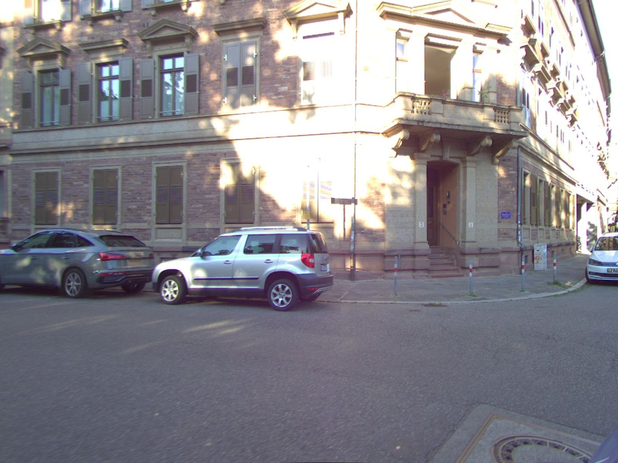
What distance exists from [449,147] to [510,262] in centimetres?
470

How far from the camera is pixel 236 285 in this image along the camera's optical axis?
802cm

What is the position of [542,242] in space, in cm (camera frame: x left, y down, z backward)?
(-950, 46, -1517)

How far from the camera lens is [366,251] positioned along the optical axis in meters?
12.1

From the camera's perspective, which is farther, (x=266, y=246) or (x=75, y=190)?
(x=75, y=190)

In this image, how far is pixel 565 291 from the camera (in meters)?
10.2

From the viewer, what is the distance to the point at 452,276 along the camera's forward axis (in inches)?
494

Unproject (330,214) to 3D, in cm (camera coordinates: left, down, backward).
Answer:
(-69, -52, -1234)

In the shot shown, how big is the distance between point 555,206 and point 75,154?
22.1 meters

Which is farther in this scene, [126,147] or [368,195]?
[126,147]

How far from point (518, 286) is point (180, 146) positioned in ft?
39.0

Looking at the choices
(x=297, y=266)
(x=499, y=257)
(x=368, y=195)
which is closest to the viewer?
(x=297, y=266)

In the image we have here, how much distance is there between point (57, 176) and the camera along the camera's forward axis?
15544 millimetres

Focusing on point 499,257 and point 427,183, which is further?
point 427,183

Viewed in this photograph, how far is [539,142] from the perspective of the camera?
52.5ft

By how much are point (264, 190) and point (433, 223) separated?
21.1 ft

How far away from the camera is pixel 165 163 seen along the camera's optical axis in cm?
1416

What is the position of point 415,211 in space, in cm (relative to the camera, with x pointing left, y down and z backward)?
(-352, -64, -1244)

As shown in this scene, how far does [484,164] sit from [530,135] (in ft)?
11.4

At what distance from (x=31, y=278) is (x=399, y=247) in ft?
32.6

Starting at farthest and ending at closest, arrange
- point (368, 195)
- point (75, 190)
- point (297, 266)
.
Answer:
point (75, 190) > point (368, 195) > point (297, 266)

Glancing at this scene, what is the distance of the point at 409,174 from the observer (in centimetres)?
1239

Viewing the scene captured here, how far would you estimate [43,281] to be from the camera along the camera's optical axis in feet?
30.9
